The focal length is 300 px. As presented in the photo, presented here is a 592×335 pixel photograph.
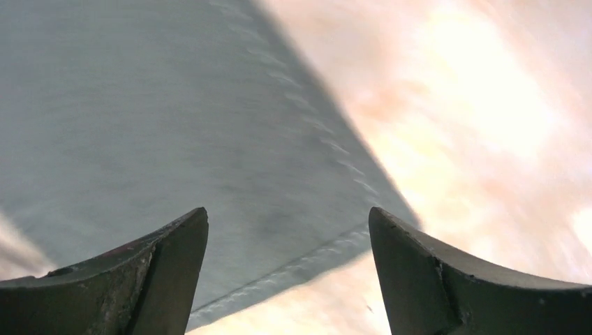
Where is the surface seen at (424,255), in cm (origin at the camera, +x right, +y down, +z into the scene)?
(3.6, 2.4, 8.5)

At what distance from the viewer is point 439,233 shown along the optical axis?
0.264 metres

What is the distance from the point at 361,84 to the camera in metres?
0.237

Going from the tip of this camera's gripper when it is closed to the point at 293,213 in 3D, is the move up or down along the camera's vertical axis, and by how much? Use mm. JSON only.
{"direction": "down", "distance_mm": 24}

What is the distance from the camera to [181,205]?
33.9 cm

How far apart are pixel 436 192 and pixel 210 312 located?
32.1cm

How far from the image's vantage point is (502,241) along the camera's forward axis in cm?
25.0

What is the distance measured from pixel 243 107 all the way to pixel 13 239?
0.472m

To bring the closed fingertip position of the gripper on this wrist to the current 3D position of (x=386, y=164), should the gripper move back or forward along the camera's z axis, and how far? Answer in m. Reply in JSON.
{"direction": "forward", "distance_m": 0.106}

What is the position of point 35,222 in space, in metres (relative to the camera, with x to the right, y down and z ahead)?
(-0.381, 0.078, 0.435)

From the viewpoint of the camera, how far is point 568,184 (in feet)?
0.723

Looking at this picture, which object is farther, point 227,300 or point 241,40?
point 227,300

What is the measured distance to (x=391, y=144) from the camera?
0.247 metres

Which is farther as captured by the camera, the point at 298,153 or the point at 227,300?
the point at 227,300

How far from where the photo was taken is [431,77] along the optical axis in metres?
0.221

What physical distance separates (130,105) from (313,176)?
0.202 metres

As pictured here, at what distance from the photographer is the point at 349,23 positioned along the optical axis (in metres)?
0.223

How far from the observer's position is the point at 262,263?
1.105ft

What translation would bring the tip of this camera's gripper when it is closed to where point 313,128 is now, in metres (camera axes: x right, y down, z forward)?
(0.019, -0.056, 0.112)

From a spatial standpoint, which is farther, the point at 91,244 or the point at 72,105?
the point at 91,244

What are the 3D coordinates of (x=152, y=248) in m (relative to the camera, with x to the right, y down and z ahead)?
(-0.043, 0.024, 0.090)

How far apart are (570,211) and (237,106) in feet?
0.920

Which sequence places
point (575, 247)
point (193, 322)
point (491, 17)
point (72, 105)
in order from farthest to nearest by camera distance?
point (193, 322) > point (72, 105) > point (575, 247) > point (491, 17)

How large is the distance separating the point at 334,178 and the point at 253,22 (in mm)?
147

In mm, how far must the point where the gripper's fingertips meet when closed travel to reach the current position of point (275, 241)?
180

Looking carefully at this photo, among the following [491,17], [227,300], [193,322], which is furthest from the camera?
[193,322]

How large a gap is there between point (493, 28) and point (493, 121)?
6.3cm
